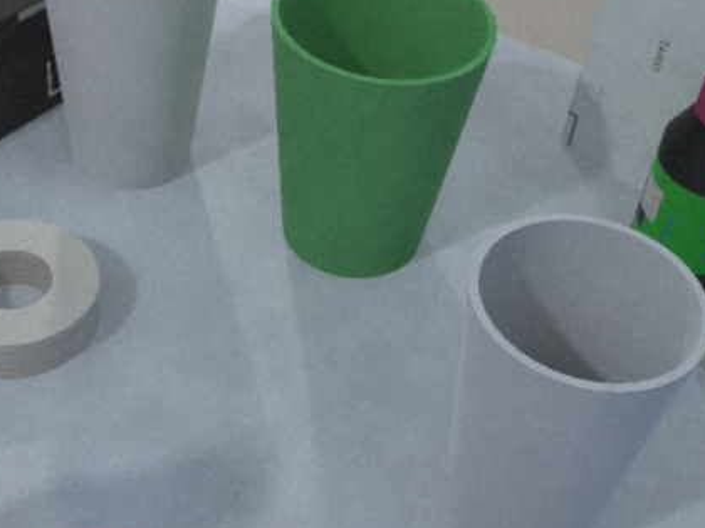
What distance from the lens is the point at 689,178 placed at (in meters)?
0.524

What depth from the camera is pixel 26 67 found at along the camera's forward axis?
57.6cm

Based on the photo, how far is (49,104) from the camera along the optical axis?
0.603 meters

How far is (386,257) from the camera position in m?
0.544

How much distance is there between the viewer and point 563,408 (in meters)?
0.378

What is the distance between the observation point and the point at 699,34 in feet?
1.798

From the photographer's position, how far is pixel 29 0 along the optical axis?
22.06 inches

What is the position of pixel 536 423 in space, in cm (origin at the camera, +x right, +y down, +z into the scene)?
(5.4, 4.7, 38.8)

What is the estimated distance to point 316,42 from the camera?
0.536 meters

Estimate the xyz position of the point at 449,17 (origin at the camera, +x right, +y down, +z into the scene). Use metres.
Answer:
(0.039, -0.099, 0.526)

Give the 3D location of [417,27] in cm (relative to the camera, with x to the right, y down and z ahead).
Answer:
(2.7, -9.7, 53.7)

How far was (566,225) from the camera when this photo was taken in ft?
1.381
